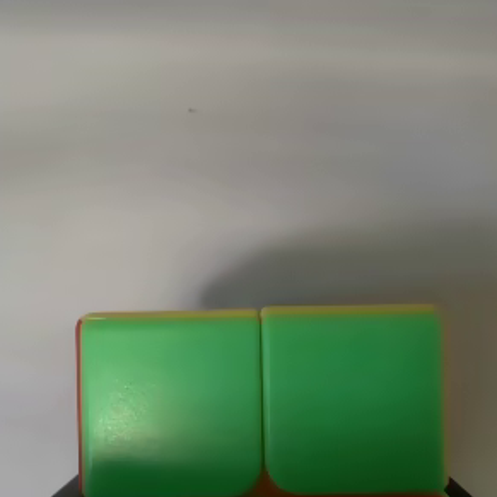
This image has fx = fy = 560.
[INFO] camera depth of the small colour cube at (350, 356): 0.077 metres.
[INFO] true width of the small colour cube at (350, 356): 0.025 metres.
